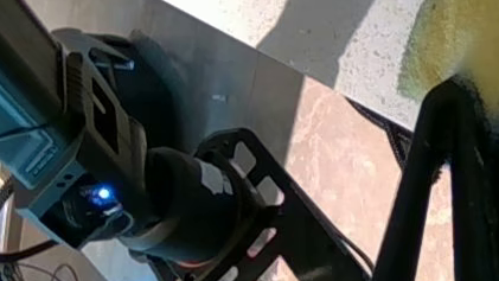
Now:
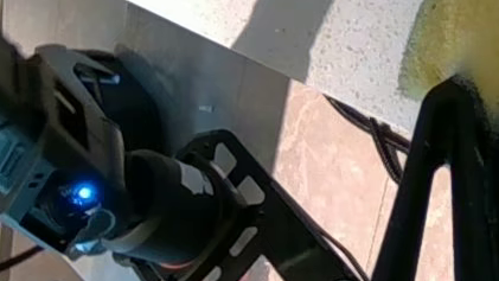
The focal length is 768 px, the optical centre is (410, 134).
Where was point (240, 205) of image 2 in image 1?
[259, 206]
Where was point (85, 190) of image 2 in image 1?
[106, 190]
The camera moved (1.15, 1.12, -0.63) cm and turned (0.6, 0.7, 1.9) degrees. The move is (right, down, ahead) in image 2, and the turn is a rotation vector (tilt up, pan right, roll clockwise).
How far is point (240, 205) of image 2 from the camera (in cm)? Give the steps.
Match in image 1: (259, 206)
Lens distortion: small
With the camera's turn undone = (259, 206) rotated by (-0.6, -0.7, -1.9) degrees = (252, 219)
Disparity in y = 219 - 205 = 14 px
Pixels from centre = 219 - 134 = 85 px
Depth = (focal length × move down - pixels from centre × move ahead) / disparity = (768 × 1.12 - 85 × (-0.63)) / 14 = (860.16 - (-53.55)) / 14 = 913.71 / 14 = 65.3 cm
